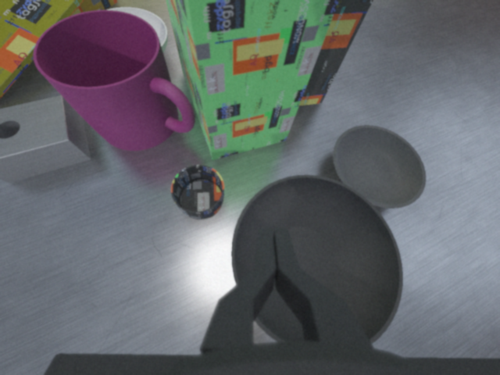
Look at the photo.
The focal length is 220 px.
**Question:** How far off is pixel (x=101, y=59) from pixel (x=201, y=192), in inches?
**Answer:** 5.6

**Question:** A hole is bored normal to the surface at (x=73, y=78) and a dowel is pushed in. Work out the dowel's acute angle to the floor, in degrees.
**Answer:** 1

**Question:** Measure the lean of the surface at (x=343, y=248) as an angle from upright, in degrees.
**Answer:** 63

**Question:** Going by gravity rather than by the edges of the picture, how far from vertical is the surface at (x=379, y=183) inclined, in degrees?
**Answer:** 90

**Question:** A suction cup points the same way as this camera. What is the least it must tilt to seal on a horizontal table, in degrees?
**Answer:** 24

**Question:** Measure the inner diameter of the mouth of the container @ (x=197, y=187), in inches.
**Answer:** 1.4

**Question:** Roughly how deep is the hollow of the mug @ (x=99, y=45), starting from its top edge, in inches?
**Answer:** 2.7

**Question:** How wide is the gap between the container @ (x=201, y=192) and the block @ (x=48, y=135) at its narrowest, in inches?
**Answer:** 3.4

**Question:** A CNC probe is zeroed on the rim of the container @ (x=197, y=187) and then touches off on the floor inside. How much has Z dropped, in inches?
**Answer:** 0.9

